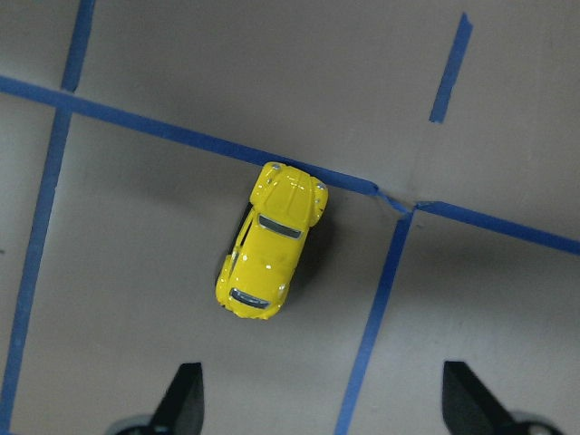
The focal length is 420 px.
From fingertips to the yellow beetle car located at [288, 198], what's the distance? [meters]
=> about 0.125 meters
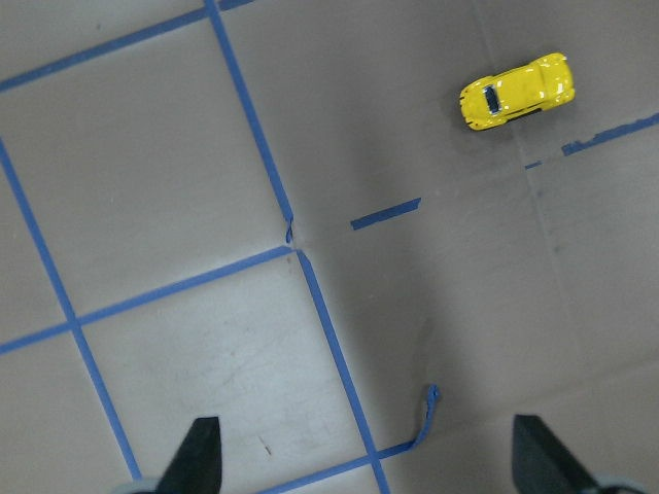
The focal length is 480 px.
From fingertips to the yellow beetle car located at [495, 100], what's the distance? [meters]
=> about 0.367 meters
